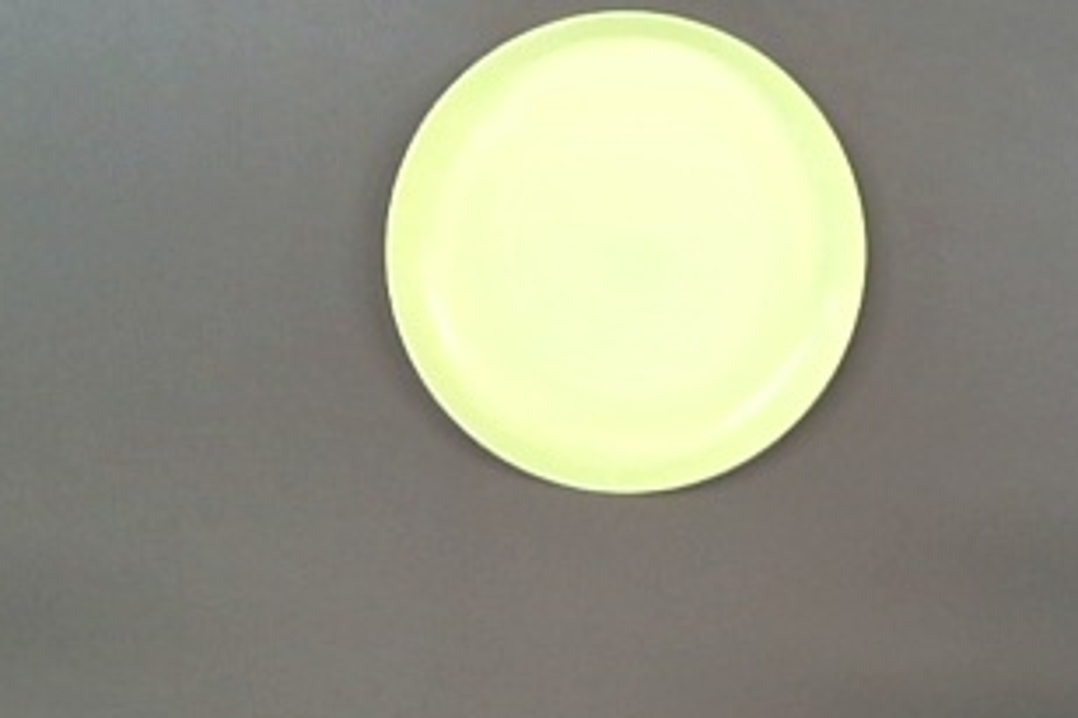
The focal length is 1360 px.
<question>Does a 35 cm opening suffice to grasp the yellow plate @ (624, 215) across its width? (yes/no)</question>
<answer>yes</answer>
